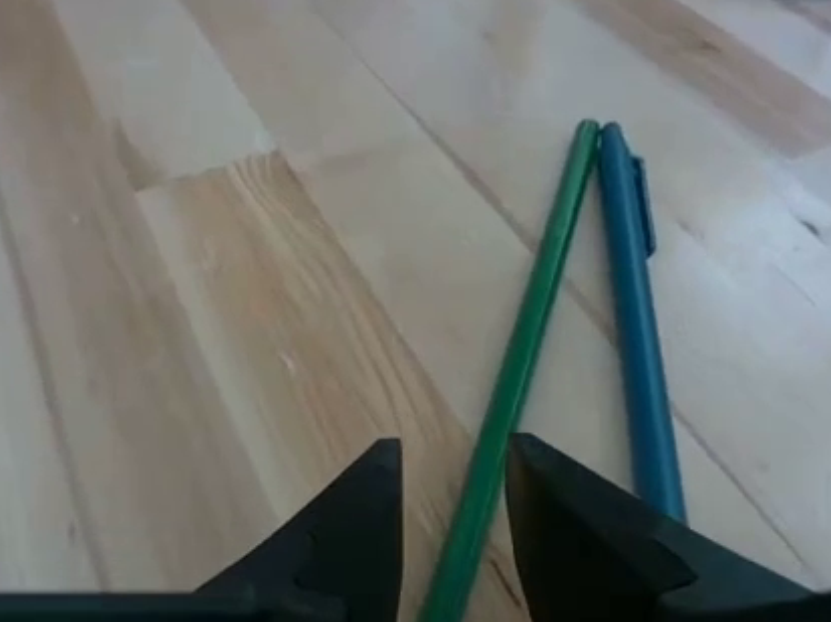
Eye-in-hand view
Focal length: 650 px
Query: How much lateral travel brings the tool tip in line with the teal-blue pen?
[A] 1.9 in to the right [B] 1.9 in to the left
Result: A
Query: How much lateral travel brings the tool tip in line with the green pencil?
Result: 0.7 in to the right
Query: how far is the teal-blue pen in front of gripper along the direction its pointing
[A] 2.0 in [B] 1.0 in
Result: A
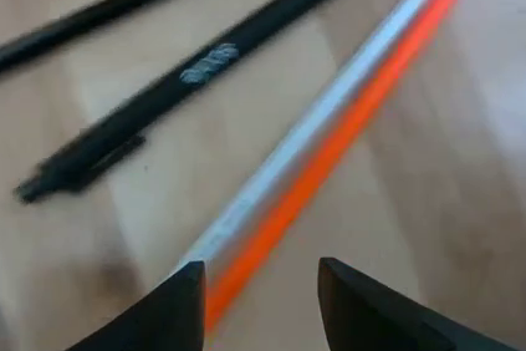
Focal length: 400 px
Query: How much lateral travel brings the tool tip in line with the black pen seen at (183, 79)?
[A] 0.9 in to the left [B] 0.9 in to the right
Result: A
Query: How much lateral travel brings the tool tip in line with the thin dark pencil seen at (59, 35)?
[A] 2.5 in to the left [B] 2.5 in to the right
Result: A
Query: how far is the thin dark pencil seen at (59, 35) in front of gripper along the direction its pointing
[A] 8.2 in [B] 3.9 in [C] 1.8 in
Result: C
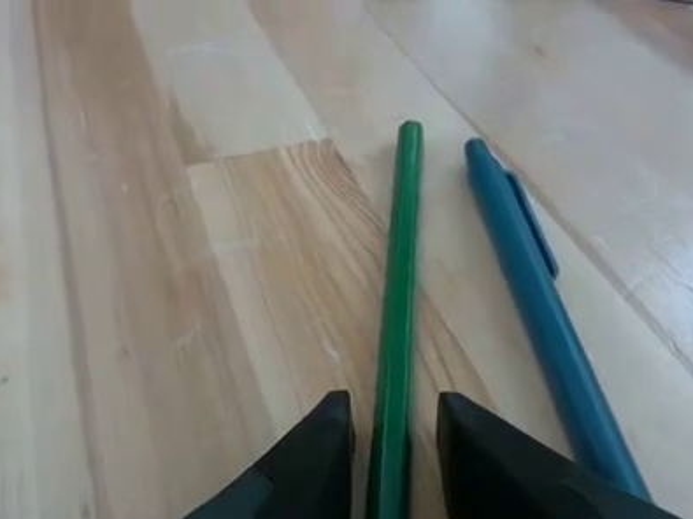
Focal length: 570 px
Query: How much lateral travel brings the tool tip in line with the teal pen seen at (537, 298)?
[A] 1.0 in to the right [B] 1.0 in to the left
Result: A
